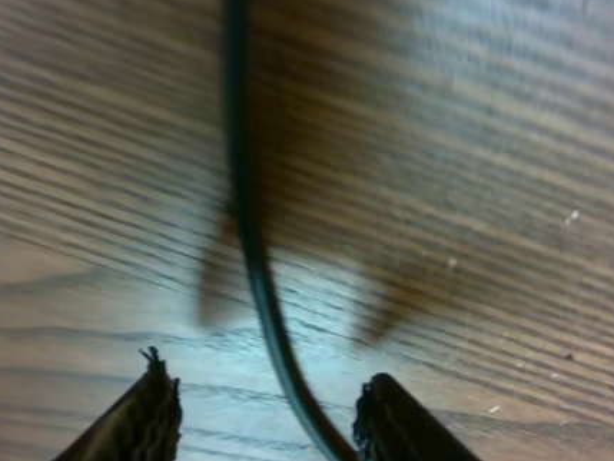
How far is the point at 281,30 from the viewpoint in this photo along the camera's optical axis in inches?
3.26

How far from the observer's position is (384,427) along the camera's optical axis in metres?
0.083

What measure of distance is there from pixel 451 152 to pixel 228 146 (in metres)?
0.043

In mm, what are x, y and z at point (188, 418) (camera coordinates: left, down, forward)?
(31, 49, 120)

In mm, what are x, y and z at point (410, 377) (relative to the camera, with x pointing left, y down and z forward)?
(-24, 35, 111)

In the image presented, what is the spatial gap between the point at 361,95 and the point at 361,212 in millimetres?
23

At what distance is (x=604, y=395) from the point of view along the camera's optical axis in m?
0.111

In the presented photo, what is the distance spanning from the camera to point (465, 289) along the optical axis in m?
0.101

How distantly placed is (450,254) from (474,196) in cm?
1.3

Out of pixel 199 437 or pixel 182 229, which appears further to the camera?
pixel 199 437

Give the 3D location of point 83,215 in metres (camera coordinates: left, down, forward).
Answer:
(0.049, -0.003, 0.099)

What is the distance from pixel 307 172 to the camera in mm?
93

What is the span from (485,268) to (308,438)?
0.207 feet

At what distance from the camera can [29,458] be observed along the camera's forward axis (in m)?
0.130

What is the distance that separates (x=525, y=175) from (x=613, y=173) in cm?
1.6

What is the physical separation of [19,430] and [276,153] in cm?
10.9

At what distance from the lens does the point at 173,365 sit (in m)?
0.114

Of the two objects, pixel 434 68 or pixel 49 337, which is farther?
pixel 49 337

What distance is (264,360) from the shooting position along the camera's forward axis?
111mm

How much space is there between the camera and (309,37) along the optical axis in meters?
0.083

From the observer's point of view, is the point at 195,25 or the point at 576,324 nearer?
the point at 195,25
